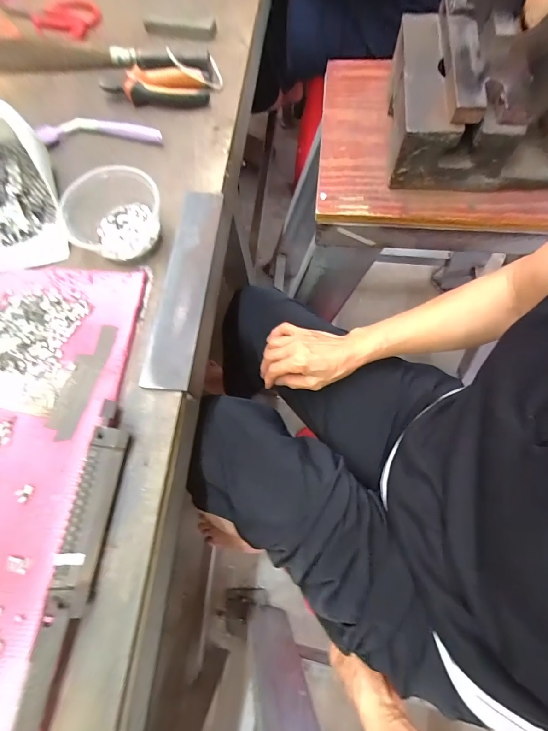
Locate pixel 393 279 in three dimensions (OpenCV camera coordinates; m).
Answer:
(0.395, -0.287, 1.111)

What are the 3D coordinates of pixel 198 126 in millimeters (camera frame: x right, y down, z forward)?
(-101, -321, 449)

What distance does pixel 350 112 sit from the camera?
1.645 feet

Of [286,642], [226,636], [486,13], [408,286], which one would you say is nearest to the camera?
[486,13]

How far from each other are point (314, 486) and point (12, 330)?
0.362m

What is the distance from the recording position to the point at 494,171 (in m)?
0.412

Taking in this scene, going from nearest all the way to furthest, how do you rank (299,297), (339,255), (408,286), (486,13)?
1. (486,13)
2. (339,255)
3. (299,297)
4. (408,286)

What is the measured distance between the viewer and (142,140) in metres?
0.445

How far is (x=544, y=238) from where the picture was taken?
1.435ft

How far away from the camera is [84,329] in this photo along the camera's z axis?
356 millimetres

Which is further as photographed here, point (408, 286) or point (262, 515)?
point (408, 286)

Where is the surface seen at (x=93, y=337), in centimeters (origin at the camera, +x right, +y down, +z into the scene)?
(-19.1, -3.0, 35.4)

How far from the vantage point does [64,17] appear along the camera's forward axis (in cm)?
52.9

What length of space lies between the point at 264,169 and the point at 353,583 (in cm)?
126.9

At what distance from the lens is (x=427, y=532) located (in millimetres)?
325

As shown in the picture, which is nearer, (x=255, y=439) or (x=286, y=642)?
(x=255, y=439)

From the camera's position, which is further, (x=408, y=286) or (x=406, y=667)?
(x=408, y=286)

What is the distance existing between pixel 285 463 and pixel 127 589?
0.627 ft

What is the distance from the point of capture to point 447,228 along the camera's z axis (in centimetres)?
44.7

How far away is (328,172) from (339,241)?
0.092 metres

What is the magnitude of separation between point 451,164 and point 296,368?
31.1 cm

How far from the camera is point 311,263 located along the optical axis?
21.40 inches

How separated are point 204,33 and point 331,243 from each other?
1.193 feet
